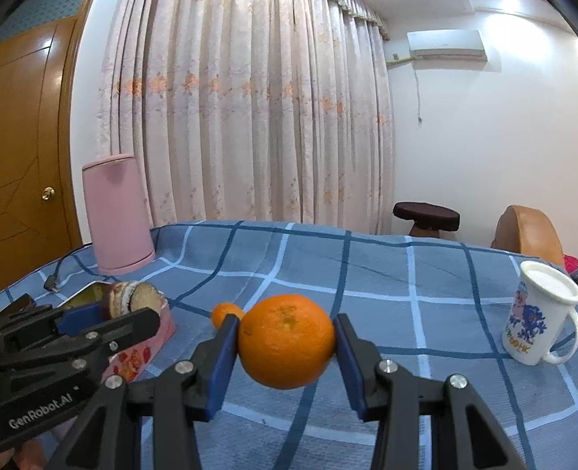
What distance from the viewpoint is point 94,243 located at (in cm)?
38.1

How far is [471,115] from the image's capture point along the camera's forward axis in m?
1.630

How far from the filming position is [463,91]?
1.602 meters

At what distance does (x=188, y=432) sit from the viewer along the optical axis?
4.4 centimetres

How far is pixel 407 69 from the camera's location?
1.934m

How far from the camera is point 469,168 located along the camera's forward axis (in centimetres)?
180.9

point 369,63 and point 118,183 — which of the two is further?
point 369,63

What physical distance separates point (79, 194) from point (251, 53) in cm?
115.7

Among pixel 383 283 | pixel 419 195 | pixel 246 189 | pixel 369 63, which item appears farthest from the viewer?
pixel 419 195

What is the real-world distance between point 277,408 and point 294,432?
0.027 metres

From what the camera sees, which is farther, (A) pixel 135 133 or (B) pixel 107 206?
(A) pixel 135 133

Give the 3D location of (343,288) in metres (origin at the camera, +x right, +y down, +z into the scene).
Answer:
(0.077, 0.074, 0.333)

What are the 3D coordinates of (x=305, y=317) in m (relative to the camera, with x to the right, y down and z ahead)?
(0.007, 0.035, 0.101)

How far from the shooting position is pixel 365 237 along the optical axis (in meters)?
0.394

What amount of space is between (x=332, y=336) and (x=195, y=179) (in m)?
1.142

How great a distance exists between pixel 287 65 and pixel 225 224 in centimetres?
128.4

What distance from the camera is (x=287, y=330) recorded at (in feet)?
0.312
